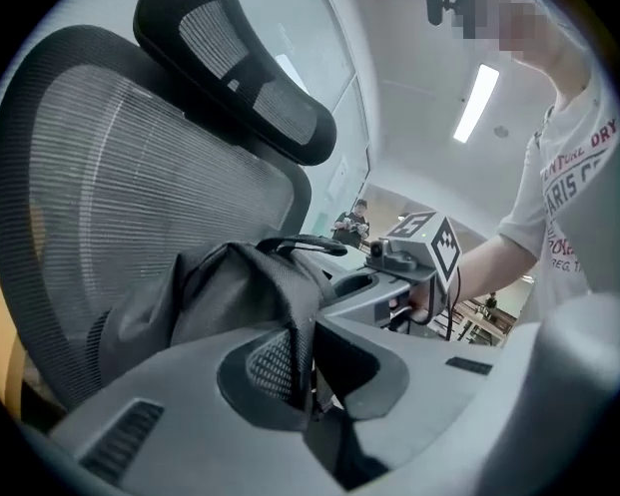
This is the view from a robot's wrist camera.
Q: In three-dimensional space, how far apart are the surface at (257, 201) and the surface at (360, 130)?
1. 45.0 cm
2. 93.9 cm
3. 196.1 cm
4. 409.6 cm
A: 3
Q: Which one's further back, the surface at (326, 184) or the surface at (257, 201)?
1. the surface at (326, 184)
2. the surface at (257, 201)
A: 1
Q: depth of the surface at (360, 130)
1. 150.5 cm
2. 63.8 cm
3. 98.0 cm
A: 1
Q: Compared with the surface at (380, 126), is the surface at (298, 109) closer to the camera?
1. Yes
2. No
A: 1
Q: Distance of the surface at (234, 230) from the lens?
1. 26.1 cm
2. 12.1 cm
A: 1
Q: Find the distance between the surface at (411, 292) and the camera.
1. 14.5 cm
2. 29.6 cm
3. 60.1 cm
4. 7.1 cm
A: 1
